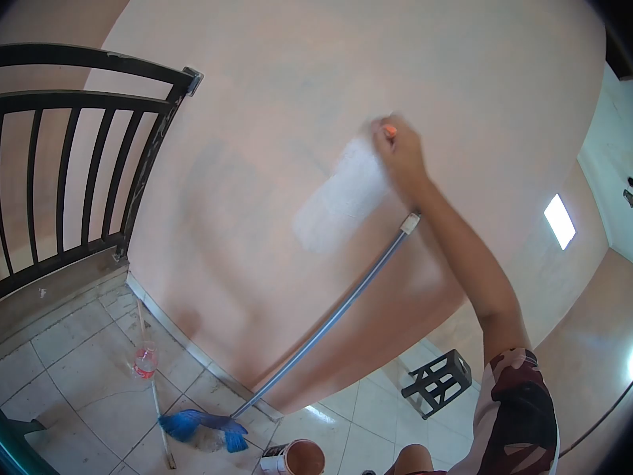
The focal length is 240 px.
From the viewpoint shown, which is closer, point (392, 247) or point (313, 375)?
point (392, 247)

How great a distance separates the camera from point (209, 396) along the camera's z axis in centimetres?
74.0

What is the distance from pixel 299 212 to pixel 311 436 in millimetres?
998

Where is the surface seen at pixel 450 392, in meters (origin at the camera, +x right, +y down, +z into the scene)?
(1.067, 1.190, 1.403)

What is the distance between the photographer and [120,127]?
17.15 inches

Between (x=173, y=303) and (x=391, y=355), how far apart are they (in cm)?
76.4

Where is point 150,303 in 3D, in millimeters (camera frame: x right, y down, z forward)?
(-685, 276, 811)

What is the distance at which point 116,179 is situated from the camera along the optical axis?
540mm

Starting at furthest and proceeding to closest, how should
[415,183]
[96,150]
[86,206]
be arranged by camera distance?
[86,206], [96,150], [415,183]

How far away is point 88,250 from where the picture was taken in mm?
548

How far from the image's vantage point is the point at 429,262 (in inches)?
19.59

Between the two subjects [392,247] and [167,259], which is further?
[167,259]

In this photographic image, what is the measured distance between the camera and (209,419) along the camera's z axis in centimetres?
59.7

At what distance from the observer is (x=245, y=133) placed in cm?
53.5

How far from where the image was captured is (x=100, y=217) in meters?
0.569

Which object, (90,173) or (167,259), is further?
(167,259)

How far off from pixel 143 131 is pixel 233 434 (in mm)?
1040

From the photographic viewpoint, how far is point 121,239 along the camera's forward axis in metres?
0.717

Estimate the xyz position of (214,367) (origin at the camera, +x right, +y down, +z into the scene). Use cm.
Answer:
(-39.7, 51.5, 80.1)

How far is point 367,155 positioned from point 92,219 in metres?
0.804

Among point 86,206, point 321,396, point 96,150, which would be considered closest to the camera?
point 96,150

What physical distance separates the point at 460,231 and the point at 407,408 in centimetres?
160.8

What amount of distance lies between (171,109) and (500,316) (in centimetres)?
90.2
